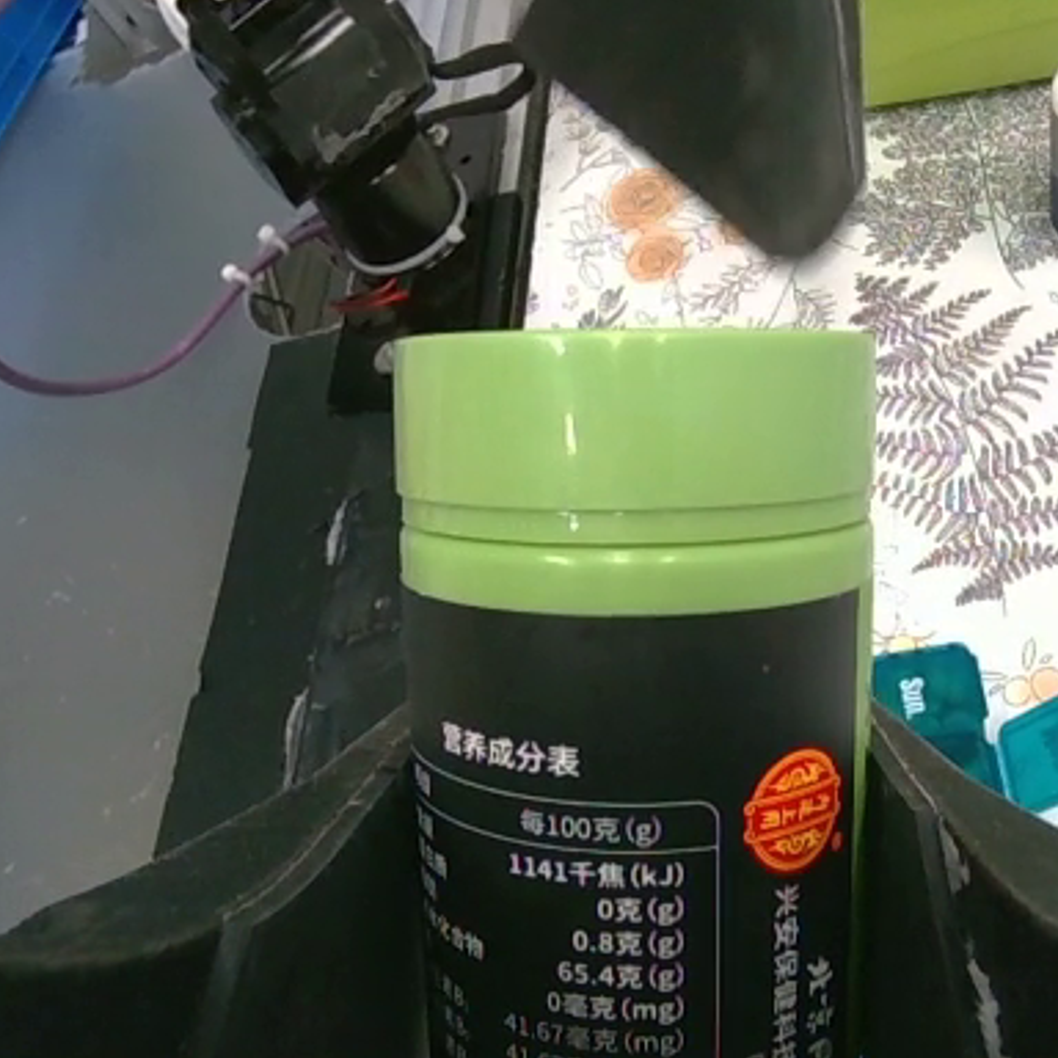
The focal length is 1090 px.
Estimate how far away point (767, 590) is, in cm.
9.5
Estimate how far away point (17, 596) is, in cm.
50.3
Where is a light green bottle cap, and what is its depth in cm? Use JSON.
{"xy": [610, 439], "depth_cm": 9.0}
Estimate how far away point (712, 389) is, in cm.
9.0
